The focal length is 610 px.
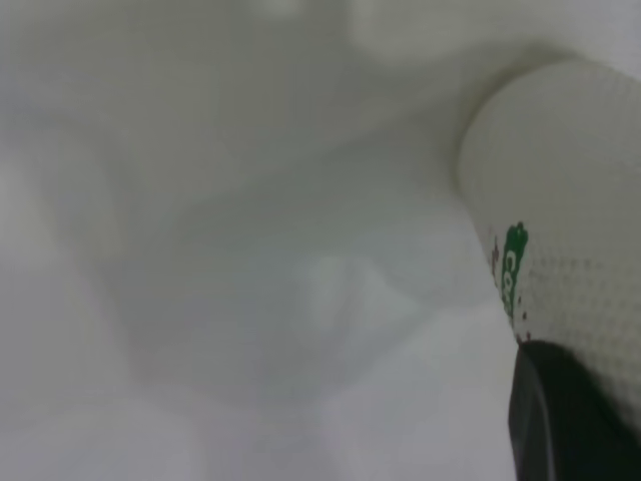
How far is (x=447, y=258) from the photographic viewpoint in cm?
23.7

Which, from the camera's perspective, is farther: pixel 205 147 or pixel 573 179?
pixel 205 147

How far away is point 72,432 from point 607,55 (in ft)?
0.791

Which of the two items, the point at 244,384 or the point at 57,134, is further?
the point at 244,384

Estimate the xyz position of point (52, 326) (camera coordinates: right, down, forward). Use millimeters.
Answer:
(-98, 28, 221)

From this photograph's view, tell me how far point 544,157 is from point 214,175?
0.106 m

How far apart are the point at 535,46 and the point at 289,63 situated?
8.2 cm

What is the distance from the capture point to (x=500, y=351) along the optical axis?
26.4cm

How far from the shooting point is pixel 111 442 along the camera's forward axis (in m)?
0.249

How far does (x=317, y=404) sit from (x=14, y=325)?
0.120 meters

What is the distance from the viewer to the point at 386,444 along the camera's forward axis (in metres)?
0.278

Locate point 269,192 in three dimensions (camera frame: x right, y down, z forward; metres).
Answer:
(-0.020, -0.019, 0.212)

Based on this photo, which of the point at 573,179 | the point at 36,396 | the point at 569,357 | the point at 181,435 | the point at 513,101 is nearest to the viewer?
the point at 569,357

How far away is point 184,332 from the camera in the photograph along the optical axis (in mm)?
232

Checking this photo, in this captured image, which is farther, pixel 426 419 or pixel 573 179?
pixel 426 419

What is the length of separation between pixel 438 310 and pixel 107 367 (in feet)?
0.426

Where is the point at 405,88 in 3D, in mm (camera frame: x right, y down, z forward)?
(26, -53, 204)

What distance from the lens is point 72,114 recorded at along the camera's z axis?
0.622ft

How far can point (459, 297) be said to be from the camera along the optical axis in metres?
0.247

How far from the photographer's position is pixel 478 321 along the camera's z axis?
255 mm

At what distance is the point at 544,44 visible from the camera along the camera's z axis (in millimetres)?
205

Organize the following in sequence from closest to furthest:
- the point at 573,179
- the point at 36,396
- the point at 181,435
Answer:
the point at 573,179 < the point at 36,396 < the point at 181,435

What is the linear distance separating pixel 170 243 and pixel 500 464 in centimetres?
19.2
